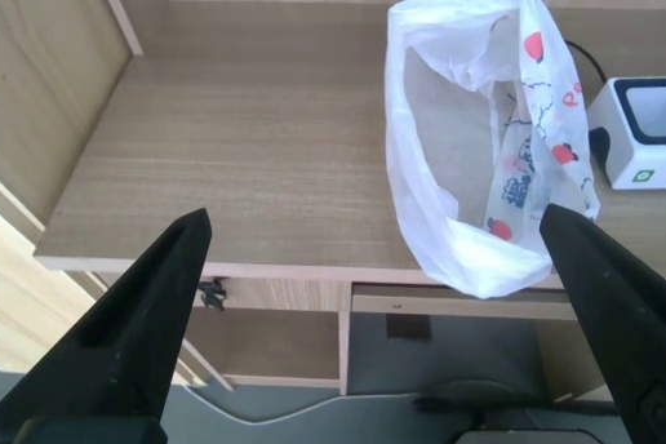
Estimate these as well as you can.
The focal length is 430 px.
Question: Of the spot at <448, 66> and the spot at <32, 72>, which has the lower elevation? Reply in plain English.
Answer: Of the spot at <448, 66> and the spot at <32, 72>, the spot at <448, 66> is lower.

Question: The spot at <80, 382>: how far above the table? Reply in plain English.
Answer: Relative to the table, the height of the spot at <80, 382> is 288 mm.

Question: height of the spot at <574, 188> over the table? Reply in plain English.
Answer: Relative to the table, the height of the spot at <574, 188> is 50 mm.

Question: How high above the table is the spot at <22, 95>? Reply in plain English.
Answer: Relative to the table, the height of the spot at <22, 95> is 82 mm.

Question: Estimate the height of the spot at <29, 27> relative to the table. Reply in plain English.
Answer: Measured up from the table, the spot at <29, 27> is at 118 mm.

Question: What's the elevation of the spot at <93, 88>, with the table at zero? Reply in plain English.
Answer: Relative to the table, the height of the spot at <93, 88> is 18 mm.

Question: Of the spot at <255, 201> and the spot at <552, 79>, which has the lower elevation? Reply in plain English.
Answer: The one that's lower is the spot at <255, 201>.

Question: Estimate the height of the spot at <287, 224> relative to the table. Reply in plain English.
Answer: Relative to the table, the height of the spot at <287, 224> is 0 mm.

